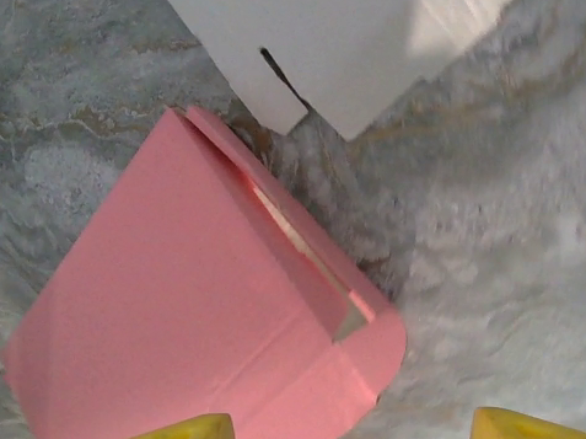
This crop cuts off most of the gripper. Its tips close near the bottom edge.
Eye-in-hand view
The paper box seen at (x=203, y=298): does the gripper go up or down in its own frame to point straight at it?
Down
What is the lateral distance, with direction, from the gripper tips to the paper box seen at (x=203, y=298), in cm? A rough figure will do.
Left: 6 cm
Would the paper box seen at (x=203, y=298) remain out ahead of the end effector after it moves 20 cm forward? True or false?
False
